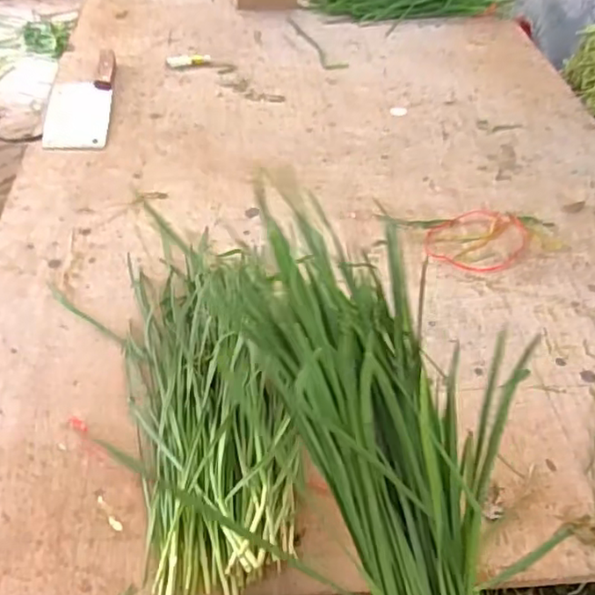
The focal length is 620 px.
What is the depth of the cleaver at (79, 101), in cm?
96.9
